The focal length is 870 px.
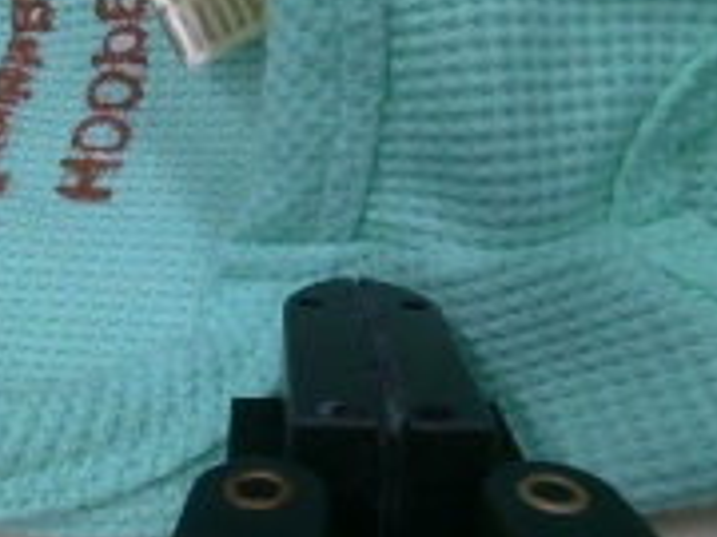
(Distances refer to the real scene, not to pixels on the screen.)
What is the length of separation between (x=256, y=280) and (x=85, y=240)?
23 mm

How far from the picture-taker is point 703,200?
105 millimetres

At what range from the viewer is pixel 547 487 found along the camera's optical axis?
7.0 centimetres

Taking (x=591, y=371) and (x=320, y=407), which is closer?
(x=320, y=407)

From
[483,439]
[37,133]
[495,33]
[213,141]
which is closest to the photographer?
[483,439]

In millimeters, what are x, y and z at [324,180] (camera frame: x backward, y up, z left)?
(-101, 10, 4)

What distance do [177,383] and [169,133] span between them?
0.038m

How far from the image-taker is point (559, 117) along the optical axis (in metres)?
0.099

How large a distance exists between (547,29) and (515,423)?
43 mm

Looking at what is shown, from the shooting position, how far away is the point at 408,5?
0.298 ft

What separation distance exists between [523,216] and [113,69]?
0.249ft

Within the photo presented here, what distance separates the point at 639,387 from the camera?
9.6cm

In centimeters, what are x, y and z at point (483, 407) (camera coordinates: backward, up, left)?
(-7.5, -1.2, -1.0)

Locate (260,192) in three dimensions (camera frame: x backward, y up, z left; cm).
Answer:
(-10.3, 0.9, 1.2)

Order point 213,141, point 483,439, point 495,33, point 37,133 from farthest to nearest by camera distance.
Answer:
point 37,133 → point 213,141 → point 495,33 → point 483,439

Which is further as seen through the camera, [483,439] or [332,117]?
[332,117]

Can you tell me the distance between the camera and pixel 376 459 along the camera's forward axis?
0.073 m

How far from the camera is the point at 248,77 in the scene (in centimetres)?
11.7

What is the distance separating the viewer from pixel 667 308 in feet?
0.322

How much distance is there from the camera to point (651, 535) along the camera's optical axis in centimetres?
6.5

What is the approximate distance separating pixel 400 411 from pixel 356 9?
42mm

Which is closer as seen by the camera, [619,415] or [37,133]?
[619,415]
